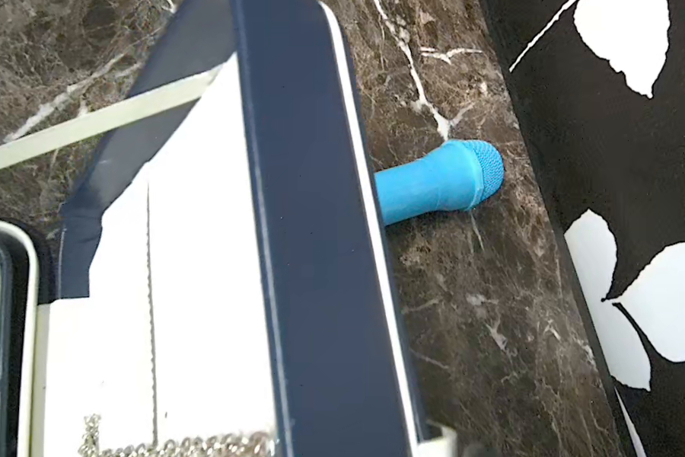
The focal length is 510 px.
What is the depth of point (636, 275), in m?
0.385
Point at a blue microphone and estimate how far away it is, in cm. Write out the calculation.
Pixel: (455, 175)
Endpoints: (434, 150), (446, 210)
Span in pixels = √((446 - 434)² + (210 - 150)²) = 61 px
Real span ≈ 4.0 cm
Distance = focal length × real span / span in pixels = 510 × 4.0 / 61 = 33.4 cm
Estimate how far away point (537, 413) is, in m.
0.352
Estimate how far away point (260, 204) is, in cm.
8.8
